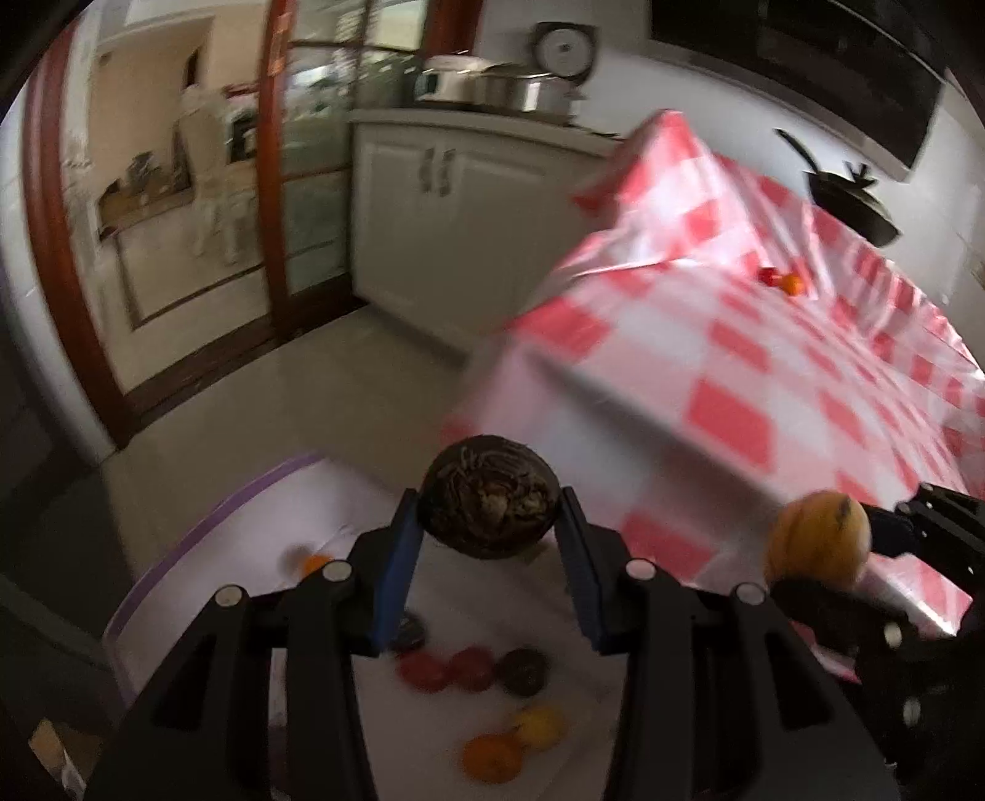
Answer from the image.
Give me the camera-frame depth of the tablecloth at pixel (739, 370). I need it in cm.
21.6
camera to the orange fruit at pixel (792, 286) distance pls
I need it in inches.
17.8
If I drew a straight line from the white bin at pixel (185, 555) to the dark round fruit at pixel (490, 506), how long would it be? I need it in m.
0.242
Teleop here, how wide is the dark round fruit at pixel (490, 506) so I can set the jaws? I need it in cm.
4.0
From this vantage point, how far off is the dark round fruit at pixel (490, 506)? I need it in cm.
10.3
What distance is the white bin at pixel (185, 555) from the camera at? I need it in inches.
7.3
